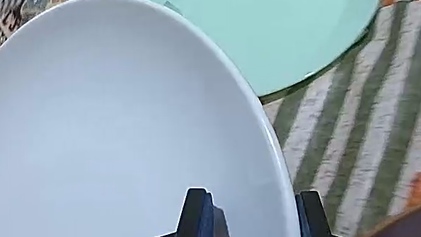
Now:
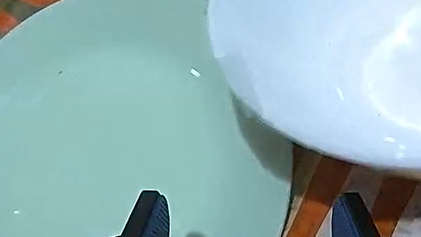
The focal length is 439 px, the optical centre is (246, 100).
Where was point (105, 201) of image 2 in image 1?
[276, 10]
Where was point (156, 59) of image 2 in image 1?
out of view
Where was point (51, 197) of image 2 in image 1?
[238, 15]
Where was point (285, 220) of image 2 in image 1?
out of view
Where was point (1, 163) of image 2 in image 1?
[200, 6]
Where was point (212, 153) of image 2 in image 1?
out of view
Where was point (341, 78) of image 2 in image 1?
out of view
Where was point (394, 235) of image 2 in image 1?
out of view
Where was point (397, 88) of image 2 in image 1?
out of view
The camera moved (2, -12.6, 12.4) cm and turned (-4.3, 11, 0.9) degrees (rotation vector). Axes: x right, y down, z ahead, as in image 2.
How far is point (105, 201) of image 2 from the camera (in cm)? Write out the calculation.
Match in image 1: (276, 10)
Lens distortion: too large to triangulate
Depth: about 16.8 cm
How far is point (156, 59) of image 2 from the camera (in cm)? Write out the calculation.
Match in image 1: out of view, so can't triangulate
Depth: about 19.3 cm
